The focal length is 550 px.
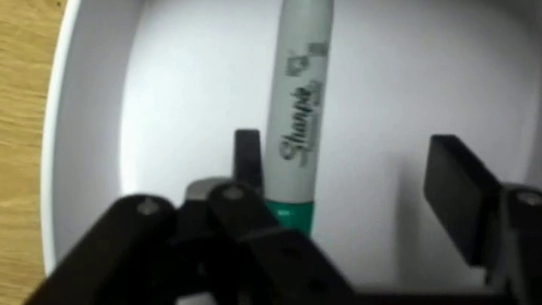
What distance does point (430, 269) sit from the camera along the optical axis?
8.92 inches

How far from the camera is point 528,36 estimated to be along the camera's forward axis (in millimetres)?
204

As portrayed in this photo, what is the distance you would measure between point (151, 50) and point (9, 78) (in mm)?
65

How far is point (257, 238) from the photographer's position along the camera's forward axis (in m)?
0.104

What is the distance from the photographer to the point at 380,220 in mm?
224

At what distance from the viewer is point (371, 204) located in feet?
0.733

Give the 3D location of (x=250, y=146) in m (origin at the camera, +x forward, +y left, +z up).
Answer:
(0.161, 0.006, 0.002)

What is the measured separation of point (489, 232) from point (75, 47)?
13.3cm

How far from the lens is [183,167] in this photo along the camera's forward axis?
22.2cm

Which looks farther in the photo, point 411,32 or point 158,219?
point 411,32

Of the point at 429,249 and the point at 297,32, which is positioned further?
the point at 429,249

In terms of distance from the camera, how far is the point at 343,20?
20.8cm

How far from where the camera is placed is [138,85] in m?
0.213

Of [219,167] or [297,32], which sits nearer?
[297,32]

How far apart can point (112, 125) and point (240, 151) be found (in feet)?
0.252

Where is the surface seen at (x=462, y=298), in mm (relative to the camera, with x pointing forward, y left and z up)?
(101, -33, -25)

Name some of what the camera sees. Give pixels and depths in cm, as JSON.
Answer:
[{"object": "white bowl", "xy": [89, 66], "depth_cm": 18.8}, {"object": "grey Sharpie marker", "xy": [300, 83], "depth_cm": 20.2}]
